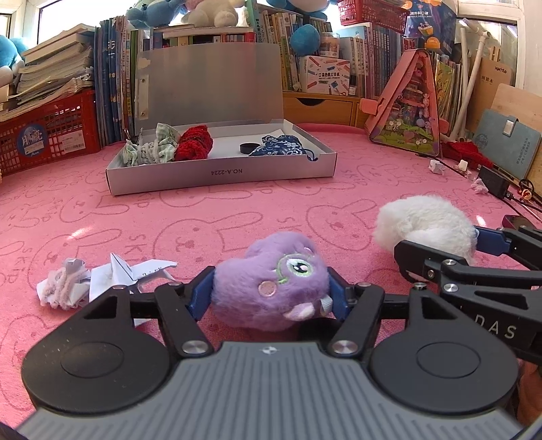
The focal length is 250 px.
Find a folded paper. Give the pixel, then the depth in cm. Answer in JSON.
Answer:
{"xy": [132, 270], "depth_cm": 13.7}

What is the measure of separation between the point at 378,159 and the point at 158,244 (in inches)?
15.45

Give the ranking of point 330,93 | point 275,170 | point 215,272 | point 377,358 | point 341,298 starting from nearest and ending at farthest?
1. point 377,358
2. point 341,298
3. point 215,272
4. point 275,170
5. point 330,93

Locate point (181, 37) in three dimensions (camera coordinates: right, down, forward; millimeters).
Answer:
(-196, -385, 434)

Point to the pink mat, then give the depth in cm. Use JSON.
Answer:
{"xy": [271, 210], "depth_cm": 25.8}

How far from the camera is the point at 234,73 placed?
48.1 cm

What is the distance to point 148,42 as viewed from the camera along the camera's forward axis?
410 millimetres

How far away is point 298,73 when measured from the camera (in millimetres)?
578

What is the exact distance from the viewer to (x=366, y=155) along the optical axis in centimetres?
44.8

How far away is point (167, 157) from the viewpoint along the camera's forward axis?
0.310 metres

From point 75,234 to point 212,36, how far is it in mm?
496

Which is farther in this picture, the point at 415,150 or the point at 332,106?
the point at 332,106

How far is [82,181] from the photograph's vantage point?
1.018ft

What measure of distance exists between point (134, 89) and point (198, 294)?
533mm

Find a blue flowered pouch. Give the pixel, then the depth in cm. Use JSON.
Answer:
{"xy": [281, 150], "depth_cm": 32.8}

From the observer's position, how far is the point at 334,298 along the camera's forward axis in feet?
0.397

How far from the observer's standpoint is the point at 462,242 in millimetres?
134

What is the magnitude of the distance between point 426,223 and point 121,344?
185 mm

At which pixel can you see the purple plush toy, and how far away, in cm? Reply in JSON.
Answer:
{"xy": [274, 281], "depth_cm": 12.3}

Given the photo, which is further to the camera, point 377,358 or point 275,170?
point 275,170

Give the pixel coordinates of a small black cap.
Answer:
(249, 148)

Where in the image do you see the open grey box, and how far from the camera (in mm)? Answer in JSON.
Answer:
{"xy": [220, 174], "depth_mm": 296}

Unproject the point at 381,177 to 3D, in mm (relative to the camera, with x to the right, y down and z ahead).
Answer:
(168, -55, 357)
